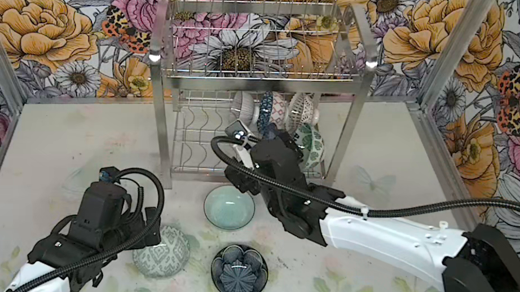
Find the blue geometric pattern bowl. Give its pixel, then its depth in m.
(267, 102), 1.144 m
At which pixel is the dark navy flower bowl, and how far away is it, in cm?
(239, 271), 89.8 cm
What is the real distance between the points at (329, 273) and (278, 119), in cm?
37.4
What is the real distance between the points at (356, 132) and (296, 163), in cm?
26.9
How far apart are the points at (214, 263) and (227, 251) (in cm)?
3.9
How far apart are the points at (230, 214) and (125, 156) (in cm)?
33.0
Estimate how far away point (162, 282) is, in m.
0.90
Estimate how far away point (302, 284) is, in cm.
89.8
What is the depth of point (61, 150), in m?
1.11
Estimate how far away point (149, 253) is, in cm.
91.6
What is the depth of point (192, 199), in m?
1.02
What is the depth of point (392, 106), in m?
1.25
